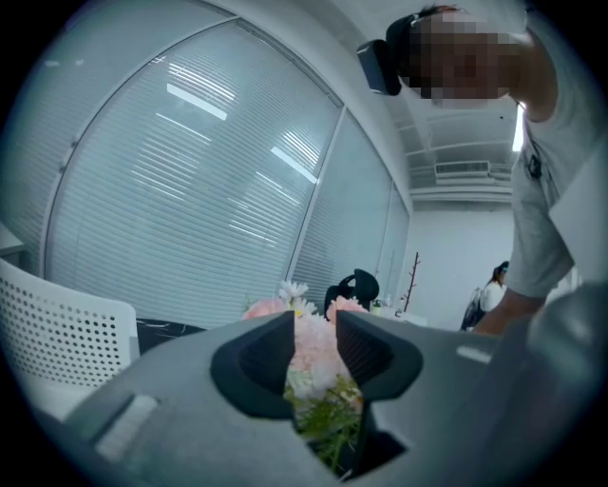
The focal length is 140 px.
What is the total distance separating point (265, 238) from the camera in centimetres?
65.7

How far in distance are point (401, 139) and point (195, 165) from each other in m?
2.882

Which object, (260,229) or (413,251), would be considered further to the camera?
(413,251)

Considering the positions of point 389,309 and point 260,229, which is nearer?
point 260,229

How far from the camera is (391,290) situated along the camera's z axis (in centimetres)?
203.0

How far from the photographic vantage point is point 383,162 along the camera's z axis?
4.699ft

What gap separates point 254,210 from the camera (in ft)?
1.992

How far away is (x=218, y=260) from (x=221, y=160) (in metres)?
0.411

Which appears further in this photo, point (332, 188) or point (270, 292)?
point (332, 188)

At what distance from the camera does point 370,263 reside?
4.512 feet

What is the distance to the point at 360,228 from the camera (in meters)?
1.187

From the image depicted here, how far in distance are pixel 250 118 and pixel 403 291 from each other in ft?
9.646

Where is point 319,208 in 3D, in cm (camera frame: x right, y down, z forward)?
(6.5, -20.9, 85.5)

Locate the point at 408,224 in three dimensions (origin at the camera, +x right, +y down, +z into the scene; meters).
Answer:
(1.857, -0.338, 2.339)

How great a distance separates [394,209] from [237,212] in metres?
1.916

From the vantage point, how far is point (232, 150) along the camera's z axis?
50.3 centimetres

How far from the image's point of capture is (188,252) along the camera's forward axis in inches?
17.57
